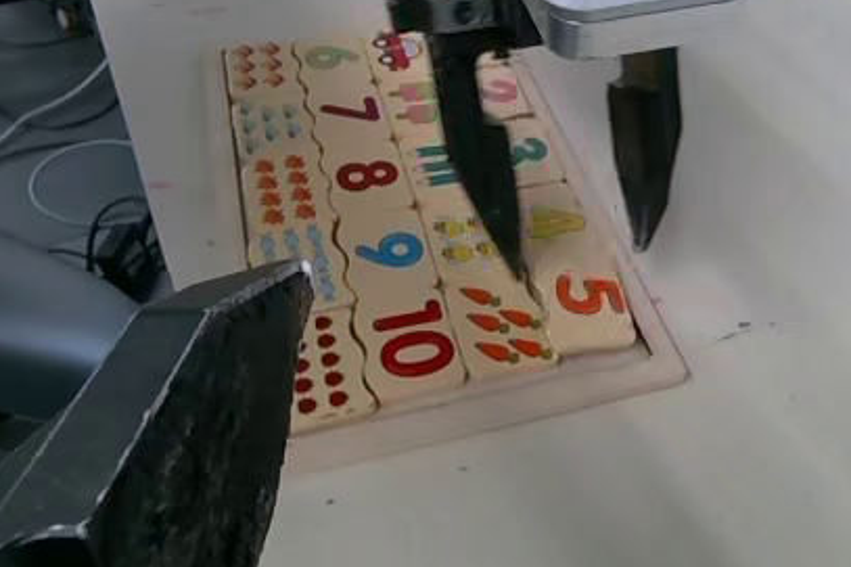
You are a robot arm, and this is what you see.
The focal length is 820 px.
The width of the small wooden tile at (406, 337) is 2.6 cm.
